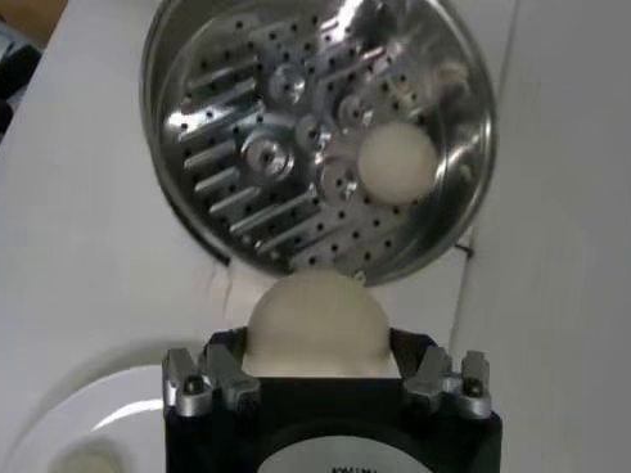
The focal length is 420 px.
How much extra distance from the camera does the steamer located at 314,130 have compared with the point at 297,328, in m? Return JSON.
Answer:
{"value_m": 0.185}
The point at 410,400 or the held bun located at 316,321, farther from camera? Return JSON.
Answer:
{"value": "held bun located at 316,321"}
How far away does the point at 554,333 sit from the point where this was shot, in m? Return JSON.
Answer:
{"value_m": 0.416}
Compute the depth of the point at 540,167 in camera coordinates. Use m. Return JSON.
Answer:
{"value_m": 0.517}
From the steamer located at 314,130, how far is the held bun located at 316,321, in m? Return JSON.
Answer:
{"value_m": 0.234}
